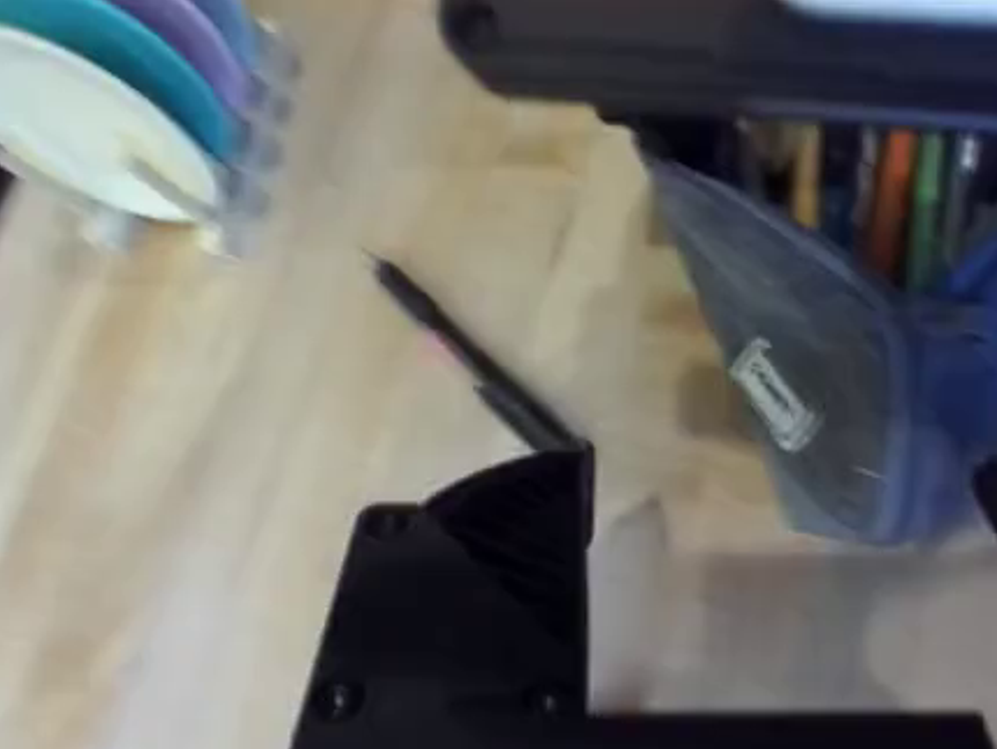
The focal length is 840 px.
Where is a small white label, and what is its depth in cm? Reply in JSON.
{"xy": [784, 413], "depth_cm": 29.6}
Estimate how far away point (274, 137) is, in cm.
43.0
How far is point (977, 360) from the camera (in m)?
0.270
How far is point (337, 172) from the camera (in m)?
0.416
